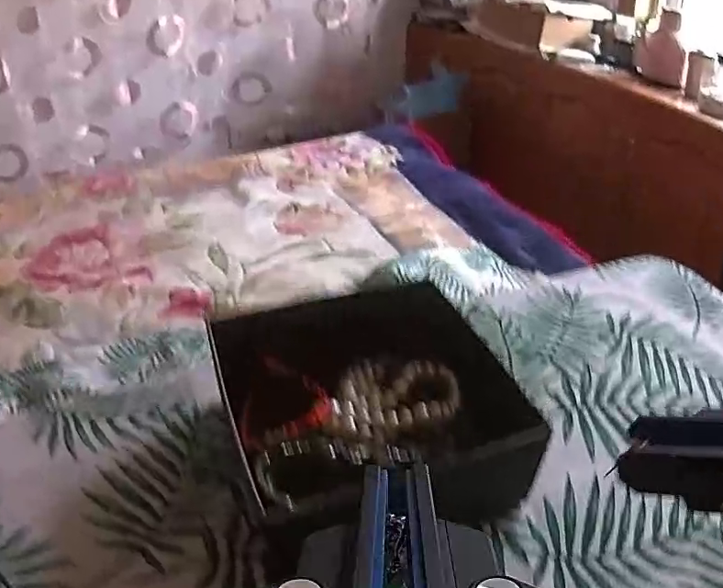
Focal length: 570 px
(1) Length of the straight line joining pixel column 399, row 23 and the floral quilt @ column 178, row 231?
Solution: around 59.0 inches
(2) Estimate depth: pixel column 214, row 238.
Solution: around 41.7 inches
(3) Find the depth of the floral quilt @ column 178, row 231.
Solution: around 42.7 inches
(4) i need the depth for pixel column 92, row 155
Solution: around 72.0 inches
